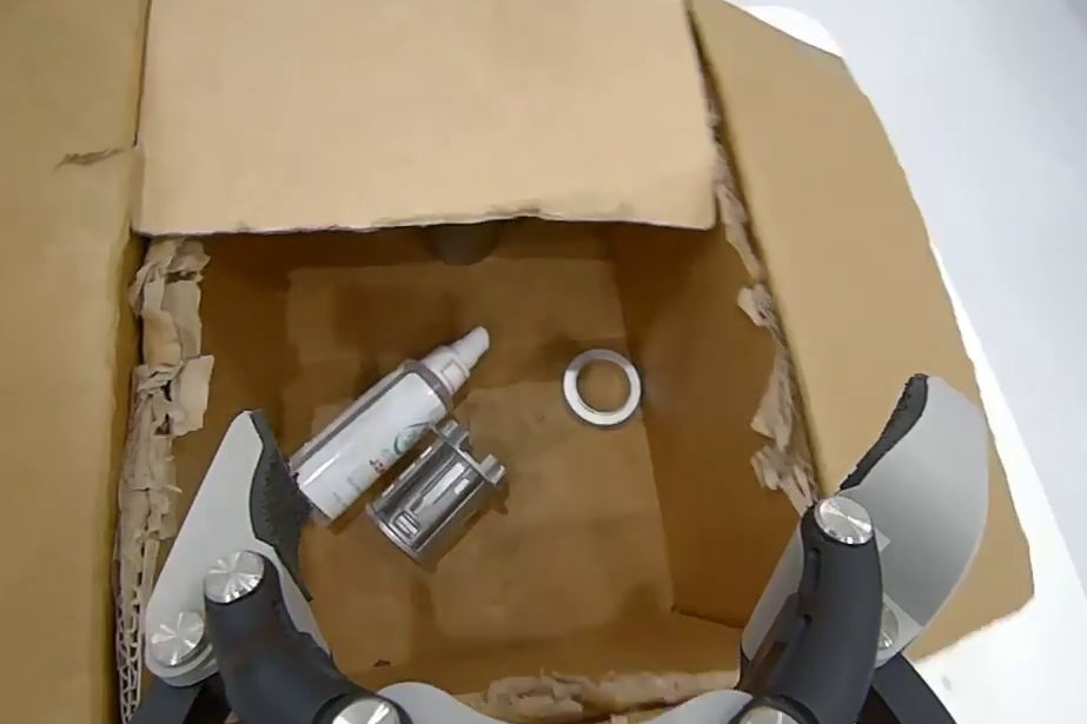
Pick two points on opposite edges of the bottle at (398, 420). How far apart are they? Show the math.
Physical size ≈ 3.9 cm
Edge pixels: (368, 389), (419, 442)
Size in the image = √((419 − 368)² + (442 − 389)²) = 74 px
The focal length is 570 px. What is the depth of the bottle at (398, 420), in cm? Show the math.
Depth = focal length × physical size / size in the image = 570 × 3.9 / 74 = 30.0 cm
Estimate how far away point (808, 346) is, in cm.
21.8
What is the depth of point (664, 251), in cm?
30.6
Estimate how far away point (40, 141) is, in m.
0.183
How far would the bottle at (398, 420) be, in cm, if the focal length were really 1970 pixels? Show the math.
Depth = focal length × physical size / size in the image = 1970 × 3.9 / 74 = 103.8 cm
